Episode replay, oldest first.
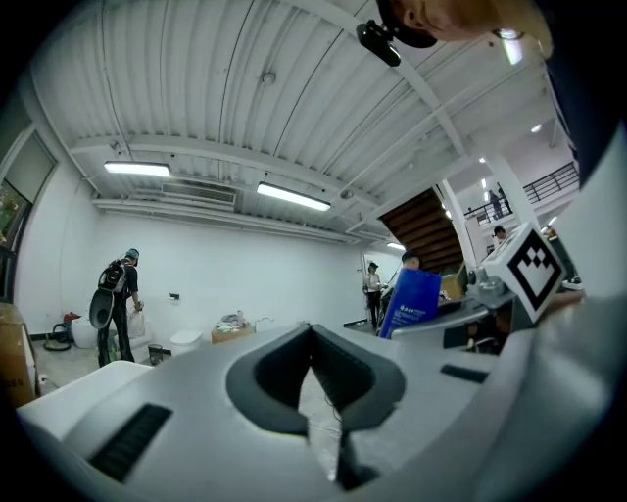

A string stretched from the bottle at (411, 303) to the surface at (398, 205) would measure 3.00 m.
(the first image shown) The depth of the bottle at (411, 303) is 0.14 m.
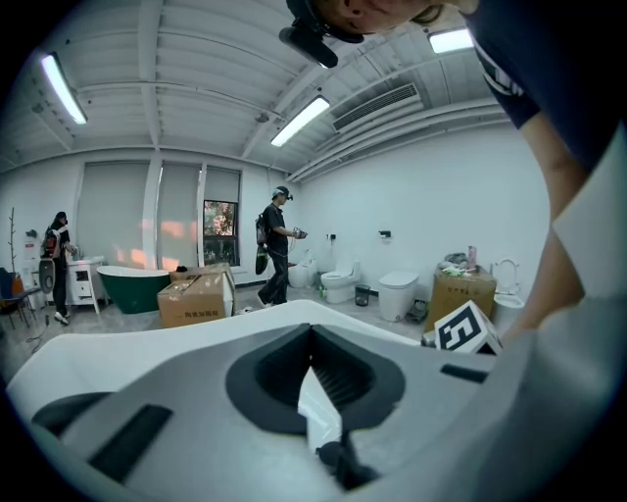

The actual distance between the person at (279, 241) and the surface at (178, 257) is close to 2.11 m.
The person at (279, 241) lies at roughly 1.84 m from the camera.
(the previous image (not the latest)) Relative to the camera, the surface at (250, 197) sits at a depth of 2.55 m.
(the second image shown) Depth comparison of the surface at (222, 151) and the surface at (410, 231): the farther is the surface at (222, 151).
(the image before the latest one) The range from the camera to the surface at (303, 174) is 1.87 m.
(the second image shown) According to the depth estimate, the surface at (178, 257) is 2.19 m from the camera.
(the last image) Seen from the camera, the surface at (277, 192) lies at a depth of 1.86 m.
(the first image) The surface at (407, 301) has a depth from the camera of 0.15 m.
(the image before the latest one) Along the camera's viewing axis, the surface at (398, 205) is 2.54 m out.
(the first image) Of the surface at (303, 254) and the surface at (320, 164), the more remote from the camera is the surface at (303, 254).
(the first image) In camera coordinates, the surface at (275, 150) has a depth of 1.67 m.
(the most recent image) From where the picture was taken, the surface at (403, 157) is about 1.83 m away.
